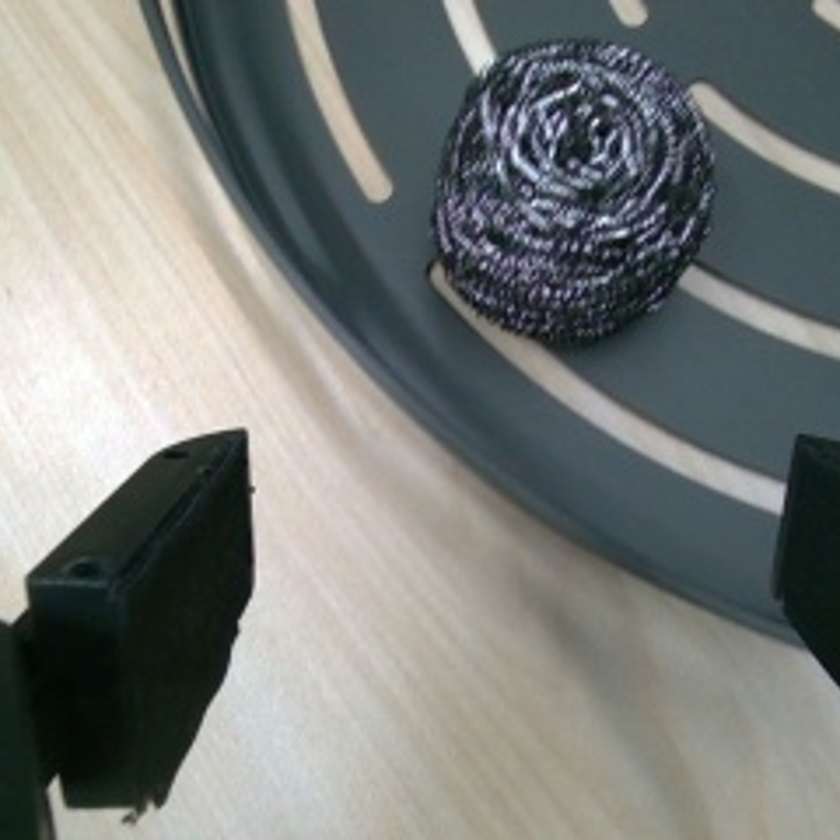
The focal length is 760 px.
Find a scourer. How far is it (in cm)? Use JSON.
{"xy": [575, 190], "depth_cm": 15.2}
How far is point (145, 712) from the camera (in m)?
0.07
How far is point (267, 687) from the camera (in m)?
0.18
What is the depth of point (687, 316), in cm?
18.8
